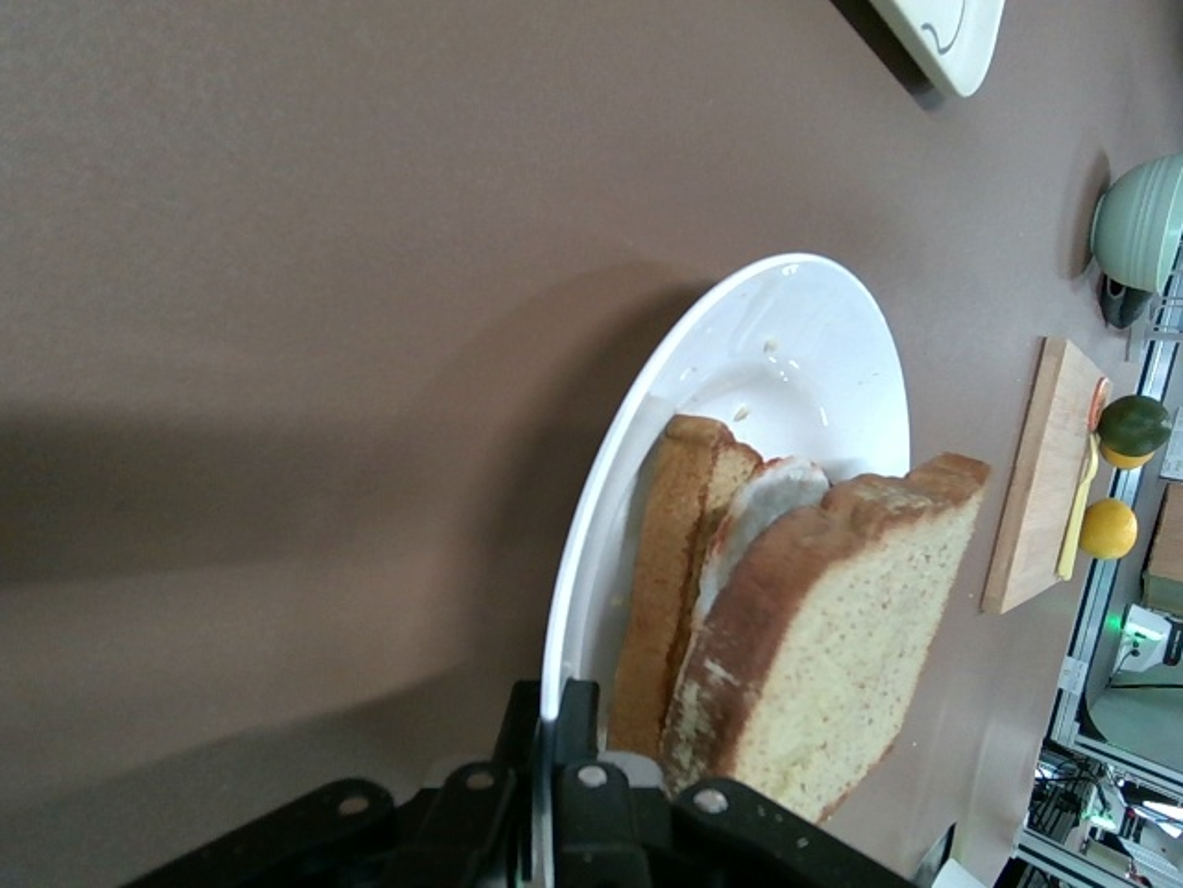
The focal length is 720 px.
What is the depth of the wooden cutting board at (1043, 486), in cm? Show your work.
True span ≈ 23.3 cm
Opposite edges: (1016, 605), (1075, 347)
Span in the image = √((1075 - 1016)² + (605 - 347)²) = 265 px
Depth = focal length × true span / span in the image = 720 × 23.3 / 265 = 63.3 cm
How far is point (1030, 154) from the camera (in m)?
0.448
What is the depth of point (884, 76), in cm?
28.0
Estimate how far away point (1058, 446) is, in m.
0.644
